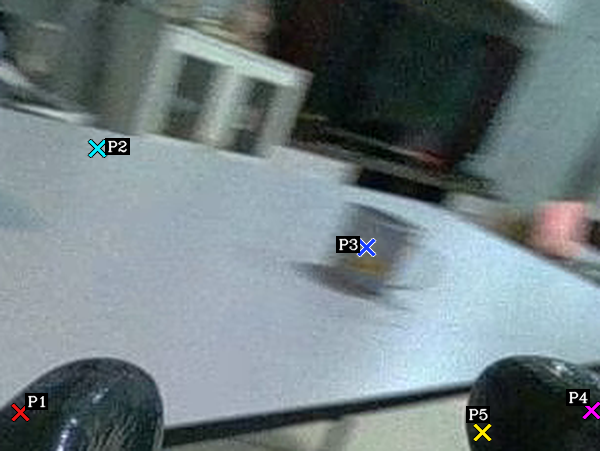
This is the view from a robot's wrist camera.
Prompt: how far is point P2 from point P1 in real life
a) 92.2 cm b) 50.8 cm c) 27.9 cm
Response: a

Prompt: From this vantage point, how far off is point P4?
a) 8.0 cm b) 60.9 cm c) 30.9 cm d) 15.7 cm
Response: a

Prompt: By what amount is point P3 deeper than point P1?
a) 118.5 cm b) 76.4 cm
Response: b

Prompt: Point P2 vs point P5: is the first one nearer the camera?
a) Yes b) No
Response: b

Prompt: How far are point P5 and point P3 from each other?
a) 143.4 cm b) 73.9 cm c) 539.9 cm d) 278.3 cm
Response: b

